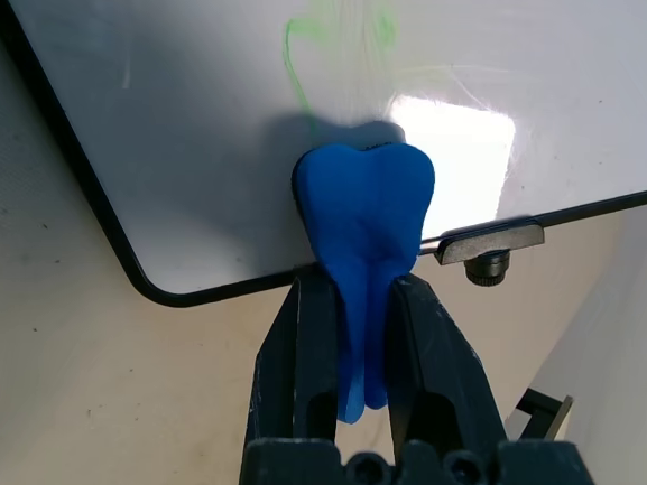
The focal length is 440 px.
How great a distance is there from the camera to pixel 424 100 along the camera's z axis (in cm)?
11.1

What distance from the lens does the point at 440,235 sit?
129 mm

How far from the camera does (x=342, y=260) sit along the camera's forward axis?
0.105m

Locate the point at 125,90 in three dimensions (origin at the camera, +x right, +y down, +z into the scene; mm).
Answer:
(-42, -32, 94)

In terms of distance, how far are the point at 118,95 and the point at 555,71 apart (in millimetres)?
106

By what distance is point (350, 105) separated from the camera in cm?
10.9

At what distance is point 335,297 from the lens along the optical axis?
0.345 feet

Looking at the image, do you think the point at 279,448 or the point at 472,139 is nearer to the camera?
the point at 279,448

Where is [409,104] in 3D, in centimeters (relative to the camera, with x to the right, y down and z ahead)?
(2.2, -3.5, 11.1)

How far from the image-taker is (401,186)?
104 millimetres

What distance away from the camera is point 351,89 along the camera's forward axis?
10.7cm

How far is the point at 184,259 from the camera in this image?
116mm

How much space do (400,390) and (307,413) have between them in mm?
26

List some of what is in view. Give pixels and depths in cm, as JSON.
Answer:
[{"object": "blue eraser", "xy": [362, 220], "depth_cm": 10.4}]

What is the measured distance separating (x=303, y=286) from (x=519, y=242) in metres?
0.074

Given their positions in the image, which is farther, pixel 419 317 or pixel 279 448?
pixel 419 317

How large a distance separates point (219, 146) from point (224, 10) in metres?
0.029
